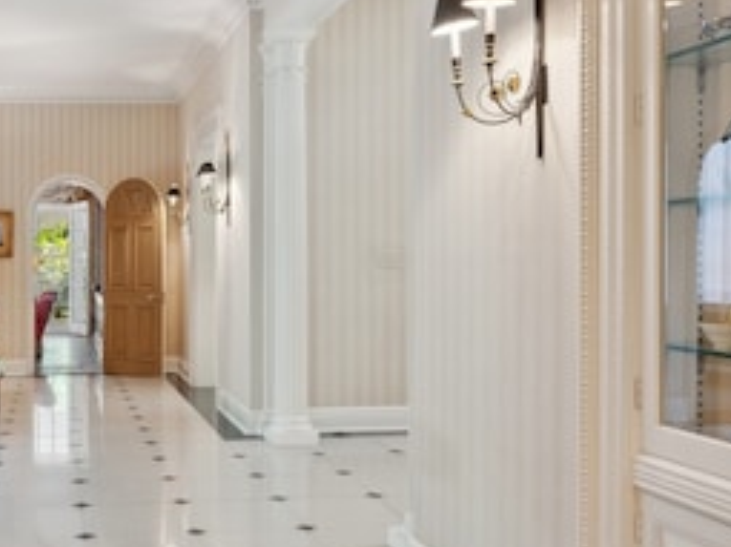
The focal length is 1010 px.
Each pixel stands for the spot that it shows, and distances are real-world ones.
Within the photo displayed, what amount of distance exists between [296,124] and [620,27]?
201 inches

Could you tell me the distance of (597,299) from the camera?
9.64 feet

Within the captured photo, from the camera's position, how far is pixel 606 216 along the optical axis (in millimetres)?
2900

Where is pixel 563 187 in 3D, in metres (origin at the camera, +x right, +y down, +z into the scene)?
(0.58, -0.26, 3.13)

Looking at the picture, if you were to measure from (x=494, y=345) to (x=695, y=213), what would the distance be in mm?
1076

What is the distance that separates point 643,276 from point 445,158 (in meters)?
1.39

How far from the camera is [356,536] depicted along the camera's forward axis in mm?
5218

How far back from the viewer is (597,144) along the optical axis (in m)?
2.95

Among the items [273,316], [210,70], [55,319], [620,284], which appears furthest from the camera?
[55,319]

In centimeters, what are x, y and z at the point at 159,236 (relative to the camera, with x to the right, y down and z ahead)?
(-258, -46, 1239)

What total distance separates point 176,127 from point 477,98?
9185 millimetres

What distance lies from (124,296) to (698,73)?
10547mm

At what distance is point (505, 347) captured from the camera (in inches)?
138

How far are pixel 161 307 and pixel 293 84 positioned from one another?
559 centimetres

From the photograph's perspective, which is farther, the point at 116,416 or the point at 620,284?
the point at 116,416

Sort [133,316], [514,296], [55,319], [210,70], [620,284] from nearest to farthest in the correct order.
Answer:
1. [620,284]
2. [514,296]
3. [210,70]
4. [133,316]
5. [55,319]

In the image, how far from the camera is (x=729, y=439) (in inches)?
99.8

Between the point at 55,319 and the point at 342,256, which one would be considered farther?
the point at 55,319

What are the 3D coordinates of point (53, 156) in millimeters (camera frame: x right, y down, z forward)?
(-3839, -1444, 12058)

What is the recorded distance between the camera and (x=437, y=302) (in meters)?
4.15

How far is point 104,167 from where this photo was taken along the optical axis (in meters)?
12.3

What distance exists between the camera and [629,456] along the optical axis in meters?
2.83

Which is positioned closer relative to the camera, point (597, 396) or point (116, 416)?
point (597, 396)
